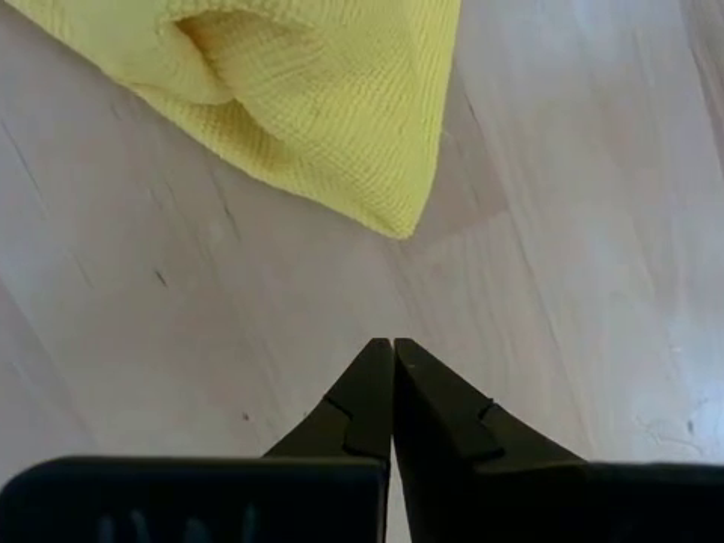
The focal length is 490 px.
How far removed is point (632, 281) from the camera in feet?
0.59

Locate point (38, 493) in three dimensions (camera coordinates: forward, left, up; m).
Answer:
(0.034, 0.023, -0.016)

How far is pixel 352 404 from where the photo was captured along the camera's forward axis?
7.0 cm

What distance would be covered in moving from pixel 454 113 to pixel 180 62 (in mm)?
82

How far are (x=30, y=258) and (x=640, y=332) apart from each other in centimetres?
19.9

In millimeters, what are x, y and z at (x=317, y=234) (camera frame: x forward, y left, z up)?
(142, 13, 11)

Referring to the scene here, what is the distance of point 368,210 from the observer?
135 mm

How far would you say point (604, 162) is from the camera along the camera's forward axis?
0.567ft

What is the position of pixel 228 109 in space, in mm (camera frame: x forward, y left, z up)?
(127, 35, 42)

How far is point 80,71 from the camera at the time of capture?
12.0cm

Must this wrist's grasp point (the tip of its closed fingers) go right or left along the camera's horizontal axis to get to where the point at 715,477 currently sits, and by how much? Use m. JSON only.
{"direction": "right", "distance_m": 0.019}

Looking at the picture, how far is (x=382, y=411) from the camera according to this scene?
0.07 metres

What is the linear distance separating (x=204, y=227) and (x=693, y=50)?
18.5 centimetres

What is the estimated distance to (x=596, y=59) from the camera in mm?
169

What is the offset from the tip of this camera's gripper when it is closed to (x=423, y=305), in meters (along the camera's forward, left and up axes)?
(0.045, -0.013, 0.009)

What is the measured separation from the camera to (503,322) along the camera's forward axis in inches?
6.47

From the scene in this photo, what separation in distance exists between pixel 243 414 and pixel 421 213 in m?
0.08

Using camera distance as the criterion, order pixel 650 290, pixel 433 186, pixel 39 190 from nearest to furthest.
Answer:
pixel 39 190
pixel 433 186
pixel 650 290

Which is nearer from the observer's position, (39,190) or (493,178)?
(39,190)

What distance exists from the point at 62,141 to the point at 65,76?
0.053 feet

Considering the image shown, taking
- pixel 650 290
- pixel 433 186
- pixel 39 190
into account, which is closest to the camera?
pixel 39 190

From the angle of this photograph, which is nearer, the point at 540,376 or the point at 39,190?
the point at 39,190

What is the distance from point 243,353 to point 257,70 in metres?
0.07

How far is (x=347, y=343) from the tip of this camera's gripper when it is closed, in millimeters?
39

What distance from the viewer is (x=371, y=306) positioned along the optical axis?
14.9 cm

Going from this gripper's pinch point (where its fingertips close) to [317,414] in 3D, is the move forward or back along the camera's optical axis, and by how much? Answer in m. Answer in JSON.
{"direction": "back", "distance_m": 0.042}
